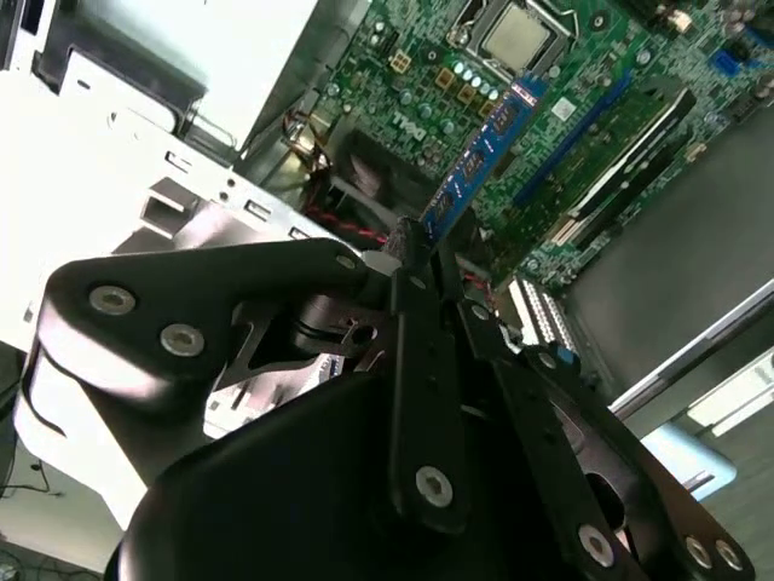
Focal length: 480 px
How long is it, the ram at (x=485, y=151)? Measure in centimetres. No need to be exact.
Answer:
Around 6 cm long.
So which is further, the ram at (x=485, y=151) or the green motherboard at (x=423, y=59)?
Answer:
The green motherboard is deeper.
